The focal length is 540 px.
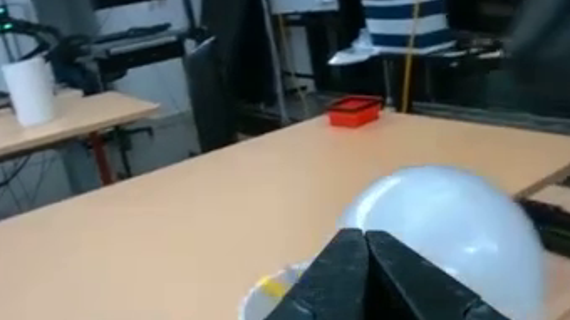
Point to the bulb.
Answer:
(450, 238)

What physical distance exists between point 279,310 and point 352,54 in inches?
109.12

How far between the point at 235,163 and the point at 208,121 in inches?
25.45

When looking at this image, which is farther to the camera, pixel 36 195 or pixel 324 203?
pixel 36 195

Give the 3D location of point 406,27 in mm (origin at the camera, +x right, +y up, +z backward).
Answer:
(562, 610, -2480)

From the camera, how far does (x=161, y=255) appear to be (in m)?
0.851

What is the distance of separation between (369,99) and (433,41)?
3.672ft

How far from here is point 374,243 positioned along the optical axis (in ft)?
0.315

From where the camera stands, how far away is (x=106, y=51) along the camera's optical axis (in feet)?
9.822

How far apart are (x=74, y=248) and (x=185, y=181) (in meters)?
0.321

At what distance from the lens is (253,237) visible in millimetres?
860

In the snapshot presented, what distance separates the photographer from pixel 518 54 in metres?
0.151

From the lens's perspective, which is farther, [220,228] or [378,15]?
[378,15]

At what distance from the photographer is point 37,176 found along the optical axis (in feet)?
10.521

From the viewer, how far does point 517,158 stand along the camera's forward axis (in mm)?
1037

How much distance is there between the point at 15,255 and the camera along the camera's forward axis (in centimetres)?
94.7

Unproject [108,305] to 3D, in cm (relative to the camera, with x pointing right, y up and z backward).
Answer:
(-23.4, -19.4, -72.8)

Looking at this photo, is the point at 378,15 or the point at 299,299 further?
the point at 378,15
